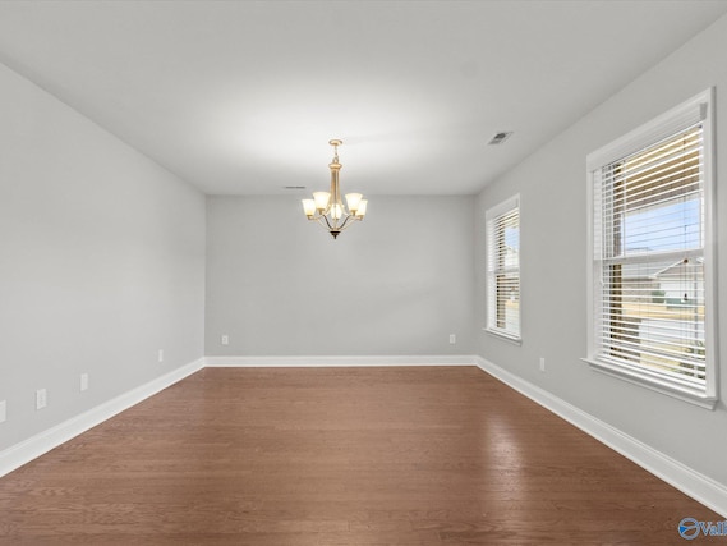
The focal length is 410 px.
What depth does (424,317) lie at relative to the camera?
601cm

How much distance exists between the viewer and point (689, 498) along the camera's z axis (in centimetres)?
226

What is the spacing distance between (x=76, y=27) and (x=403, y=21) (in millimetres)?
1692

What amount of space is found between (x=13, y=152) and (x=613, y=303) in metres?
4.17

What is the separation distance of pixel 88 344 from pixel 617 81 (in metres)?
4.31

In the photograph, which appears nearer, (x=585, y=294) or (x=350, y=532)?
(x=350, y=532)

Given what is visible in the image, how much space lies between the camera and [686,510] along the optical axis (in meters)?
2.14

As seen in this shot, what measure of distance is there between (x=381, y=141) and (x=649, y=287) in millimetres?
2360

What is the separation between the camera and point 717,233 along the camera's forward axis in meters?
2.16

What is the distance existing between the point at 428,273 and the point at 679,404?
380 cm

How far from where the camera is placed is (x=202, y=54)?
2310 mm

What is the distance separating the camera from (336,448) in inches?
113

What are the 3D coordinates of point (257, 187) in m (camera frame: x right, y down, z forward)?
(-1.43, -1.15, 5.42)

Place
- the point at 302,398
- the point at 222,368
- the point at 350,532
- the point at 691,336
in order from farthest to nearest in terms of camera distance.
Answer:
1. the point at 222,368
2. the point at 302,398
3. the point at 691,336
4. the point at 350,532

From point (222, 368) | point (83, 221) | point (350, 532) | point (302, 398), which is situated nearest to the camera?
point (350, 532)

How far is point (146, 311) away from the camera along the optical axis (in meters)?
4.12

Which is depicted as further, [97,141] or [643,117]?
[97,141]

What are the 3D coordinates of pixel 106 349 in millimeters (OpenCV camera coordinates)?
(-2228, 664, 3454)

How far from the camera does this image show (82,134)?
311cm

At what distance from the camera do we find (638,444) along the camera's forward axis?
8.85 ft

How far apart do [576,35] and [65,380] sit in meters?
3.99

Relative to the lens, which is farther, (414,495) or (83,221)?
(83,221)

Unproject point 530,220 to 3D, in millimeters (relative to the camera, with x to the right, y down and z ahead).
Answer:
(1715, -540, 4280)
